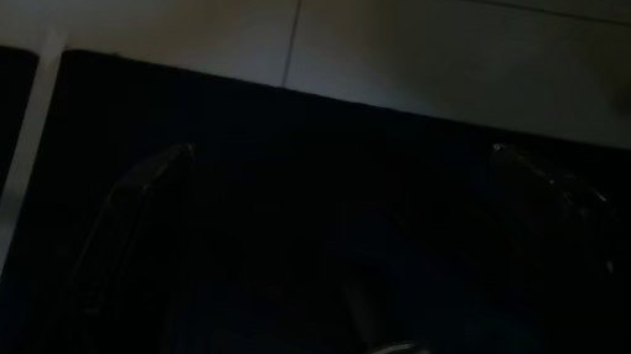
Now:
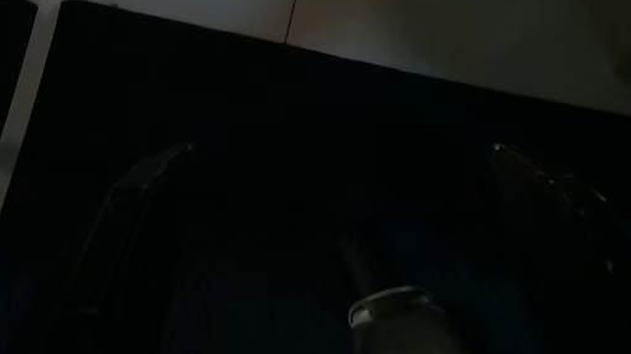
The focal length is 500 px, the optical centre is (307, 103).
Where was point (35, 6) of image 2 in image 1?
[36, 57]
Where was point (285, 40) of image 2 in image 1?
[283, 84]
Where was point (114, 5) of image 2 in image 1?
[114, 54]
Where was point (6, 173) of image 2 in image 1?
[10, 224]
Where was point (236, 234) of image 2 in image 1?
[239, 280]
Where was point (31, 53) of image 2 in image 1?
[34, 104]
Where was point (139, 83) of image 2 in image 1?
[140, 131]
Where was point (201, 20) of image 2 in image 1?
[200, 66]
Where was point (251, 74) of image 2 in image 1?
[250, 119]
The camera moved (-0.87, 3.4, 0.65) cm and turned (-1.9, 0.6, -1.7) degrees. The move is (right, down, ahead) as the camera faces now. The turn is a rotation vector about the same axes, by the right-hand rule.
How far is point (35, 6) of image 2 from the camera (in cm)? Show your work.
Same point in image 1: (36, 57)
Lens distortion: small
With the camera's turn undone = (36, 57) rotated by (1.9, -0.6, 1.7) degrees = (30, 32)
Disparity in y = 32 − 6 = 26 px
Pixels from centre = 32 − 103 = -71 px
Depth = (focal length × move down − pixels from centre × move ahead) ÷ disparity = (500 × 3.4 − (-71) × 0.65) ÷ 26 = (1700 − (-46.15)) ÷ 26 = 1746.15 ÷ 26 = 67.2 cm
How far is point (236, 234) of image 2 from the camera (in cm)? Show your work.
Same point in image 1: (239, 280)
Lens distortion: small
With the camera's turn undone = (239, 280) rotated by (1.9, -0.6, 1.7) degrees = (230, 260)
Disparity in y = 260 − 234 = 26 px
Pixels from centre = 260 − 103 = 157 px
Depth = (focal length × move down − pixels from centre × move ahead) ÷ disparity = (500 × 3.4 − 157 × 0.65) ÷ 26 = (1700 − 102.05) ÷ 26 = 1597.95 ÷ 26 = 61.5 cm
